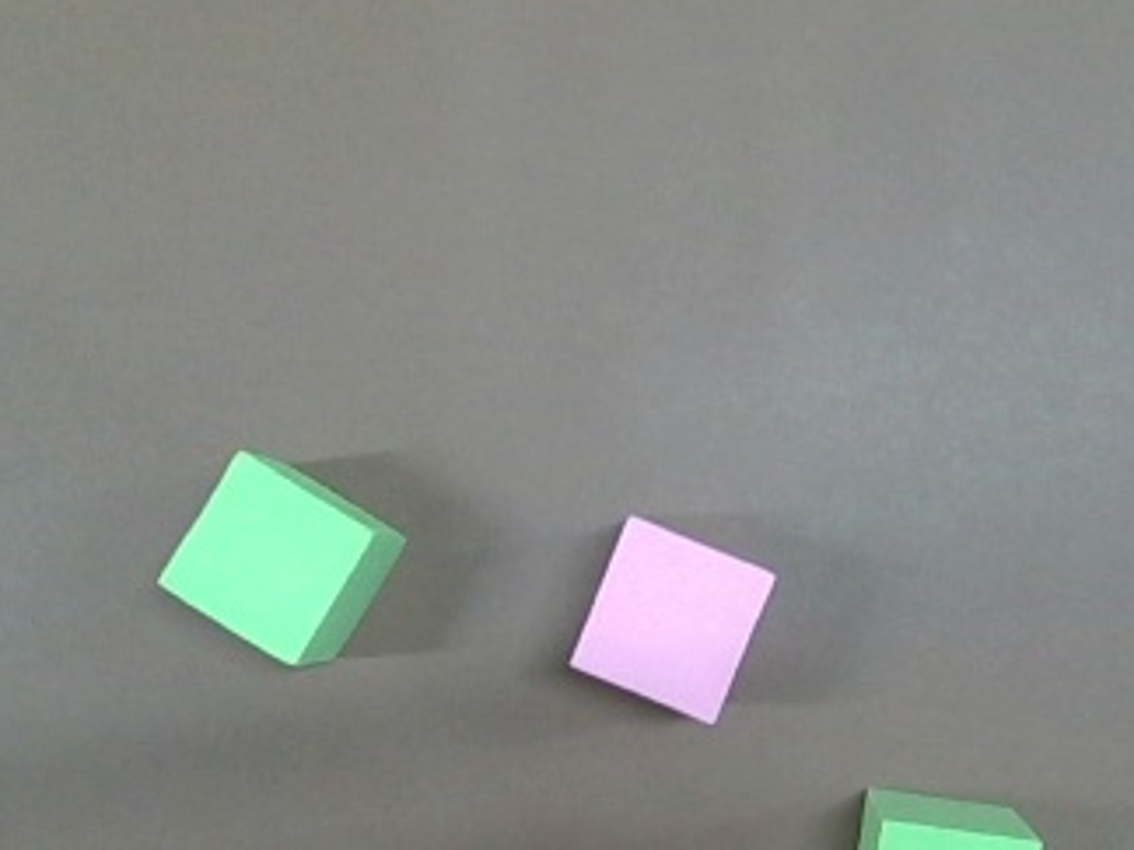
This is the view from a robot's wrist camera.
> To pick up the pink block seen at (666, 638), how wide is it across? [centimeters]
5.6 cm.
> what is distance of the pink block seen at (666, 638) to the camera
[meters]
0.499 m.
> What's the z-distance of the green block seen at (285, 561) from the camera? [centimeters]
50.0 cm.
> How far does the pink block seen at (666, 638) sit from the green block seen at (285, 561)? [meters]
0.144 m.
